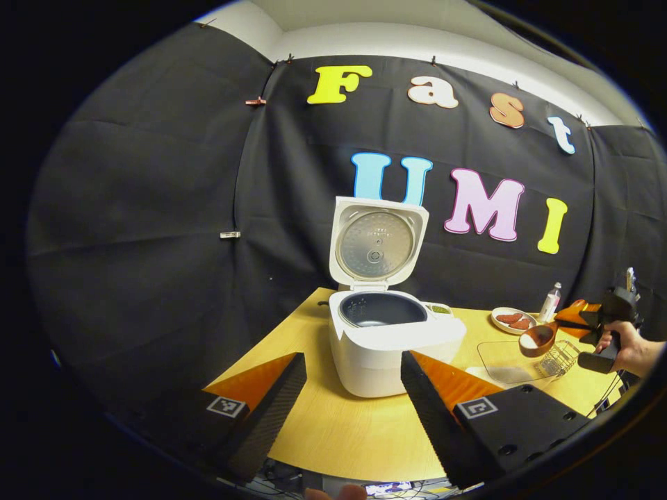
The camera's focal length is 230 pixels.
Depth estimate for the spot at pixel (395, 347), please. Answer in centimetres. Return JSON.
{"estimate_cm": 28.2}
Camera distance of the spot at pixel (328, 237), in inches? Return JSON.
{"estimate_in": 36.5}
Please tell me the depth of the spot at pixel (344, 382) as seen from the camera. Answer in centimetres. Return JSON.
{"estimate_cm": 34.1}
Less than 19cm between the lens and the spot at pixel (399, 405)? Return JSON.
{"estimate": false}
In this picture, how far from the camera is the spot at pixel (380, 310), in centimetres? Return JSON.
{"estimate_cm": 54.1}
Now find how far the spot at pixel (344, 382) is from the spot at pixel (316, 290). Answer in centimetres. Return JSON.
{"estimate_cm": 59.8}
